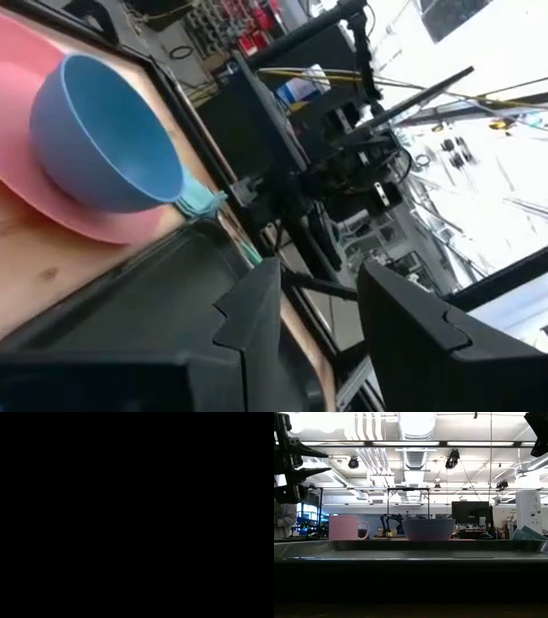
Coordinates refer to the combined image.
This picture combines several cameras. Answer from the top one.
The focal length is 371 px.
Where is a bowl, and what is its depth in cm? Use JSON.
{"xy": [107, 138], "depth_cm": 38.9}
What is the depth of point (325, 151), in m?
0.71
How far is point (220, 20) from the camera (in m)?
4.29
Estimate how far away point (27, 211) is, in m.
0.25
